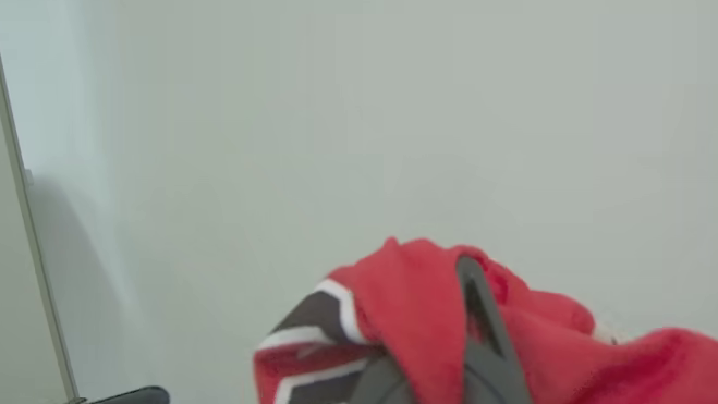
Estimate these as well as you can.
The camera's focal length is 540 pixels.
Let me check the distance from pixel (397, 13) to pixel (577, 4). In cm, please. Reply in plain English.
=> Estimated: 22.5 cm.
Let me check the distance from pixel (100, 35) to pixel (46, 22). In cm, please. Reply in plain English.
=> Estimated: 14.6 cm.
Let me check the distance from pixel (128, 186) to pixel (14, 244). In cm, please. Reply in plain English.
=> Estimated: 27.3 cm.
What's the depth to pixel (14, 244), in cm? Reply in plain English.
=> Looks like 74.6 cm.
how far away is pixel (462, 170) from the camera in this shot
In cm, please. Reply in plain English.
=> About 66.7 cm from the camera.
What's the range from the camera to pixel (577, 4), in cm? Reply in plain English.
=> Roughly 56.9 cm.
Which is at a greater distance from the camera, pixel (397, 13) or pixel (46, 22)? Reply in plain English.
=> Pixel (46, 22) is the farther one.
